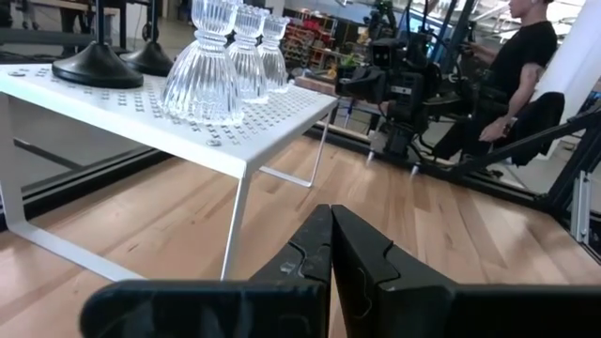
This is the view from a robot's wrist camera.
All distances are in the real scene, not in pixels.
Operator: how far between pixel column 153, row 143 and pixel column 308, row 241
Robot: 17cm
Operator: What is the depth value of pixel column 269, row 136?
Robot: 24cm
Operator: What's the z-distance of pixel column 559, row 131 from the camera?
Robot: 65cm
Operator: Judging from the image, how far is pixel column 559, row 131 from pixel column 86, row 33?
Robot: 412cm
